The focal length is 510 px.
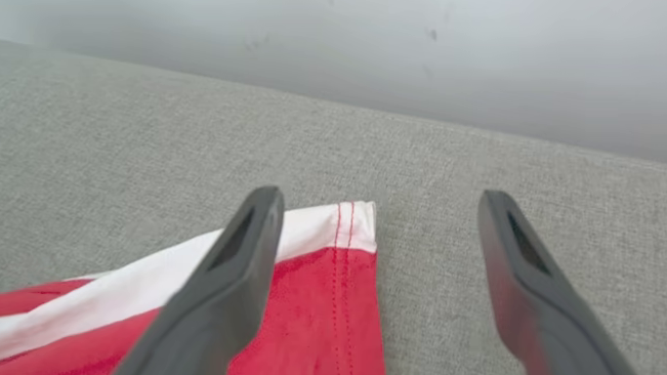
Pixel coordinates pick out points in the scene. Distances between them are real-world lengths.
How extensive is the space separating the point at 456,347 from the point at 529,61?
11.00 inches

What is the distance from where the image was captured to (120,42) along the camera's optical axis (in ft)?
2.092

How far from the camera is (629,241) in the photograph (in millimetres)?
215

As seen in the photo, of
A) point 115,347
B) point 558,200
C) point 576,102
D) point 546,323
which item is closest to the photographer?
point 546,323

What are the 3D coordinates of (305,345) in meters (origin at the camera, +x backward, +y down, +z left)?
(-0.212, 0.063, 0.011)

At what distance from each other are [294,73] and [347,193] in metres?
0.328

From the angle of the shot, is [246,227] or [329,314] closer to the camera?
[246,227]

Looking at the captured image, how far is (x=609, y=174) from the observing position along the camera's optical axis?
0.238 m

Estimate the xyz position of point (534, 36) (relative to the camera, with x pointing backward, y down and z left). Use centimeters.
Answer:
(-37.0, -11.7, -15.6)

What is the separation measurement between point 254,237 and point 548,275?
0.052 m

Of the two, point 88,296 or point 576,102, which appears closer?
point 88,296

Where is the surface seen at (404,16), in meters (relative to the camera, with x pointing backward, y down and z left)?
(-0.408, -0.143, -0.059)

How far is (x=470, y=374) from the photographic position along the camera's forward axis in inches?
7.73

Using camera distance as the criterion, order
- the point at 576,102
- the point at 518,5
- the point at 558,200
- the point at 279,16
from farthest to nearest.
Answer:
the point at 279,16 > the point at 576,102 > the point at 518,5 > the point at 558,200

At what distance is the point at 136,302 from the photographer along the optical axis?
0.690 ft

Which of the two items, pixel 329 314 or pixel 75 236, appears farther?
pixel 75 236

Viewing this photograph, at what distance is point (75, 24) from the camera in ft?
2.110

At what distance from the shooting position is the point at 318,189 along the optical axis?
9.92 inches

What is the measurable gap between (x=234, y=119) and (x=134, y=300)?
11.6 centimetres

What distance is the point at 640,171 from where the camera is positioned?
238 millimetres

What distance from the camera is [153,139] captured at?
0.943ft

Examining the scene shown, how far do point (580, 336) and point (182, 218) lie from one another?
0.211 meters

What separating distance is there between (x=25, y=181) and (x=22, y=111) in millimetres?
60
